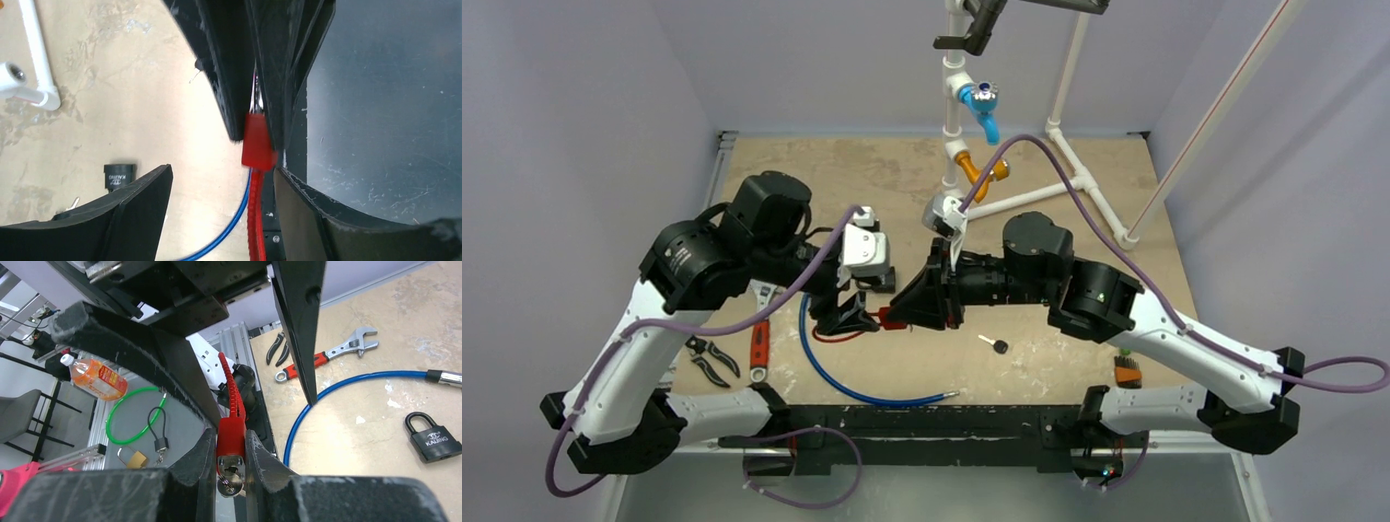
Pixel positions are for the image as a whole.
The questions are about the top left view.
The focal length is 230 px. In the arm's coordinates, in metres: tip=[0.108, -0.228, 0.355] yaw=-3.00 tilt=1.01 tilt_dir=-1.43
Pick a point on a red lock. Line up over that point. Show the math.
Red lock: pixel (256, 148)
Going straight down, the gripper lands at: (228, 171)
Offset right in the picture ≈ 0.019 m
Offset up in the picture ≈ 0.012 m
Picture right, in the arm's axes = (cos(yaw), sin(yaw)) = (cos(-3.00), sin(-3.00)) = (-0.990, -0.141)
Picture up, in the arm's axes = (-sin(yaw), cos(yaw)) = (0.141, -0.990)
Move = offset right × picture right + offset up × picture up = 0.019 × (-0.990, -0.141) + 0.012 × (0.141, -0.990) = (-0.017, -0.015) m
Goal = tip + move = (0.108, -0.228) + (-0.017, -0.015) = (0.091, -0.243) m
Length of the move = √((-0.017)² + (-0.015)²) = 0.023 m
Lined up to begin with (within 0.02 m)? 0.023 ≥ 0.02, so no
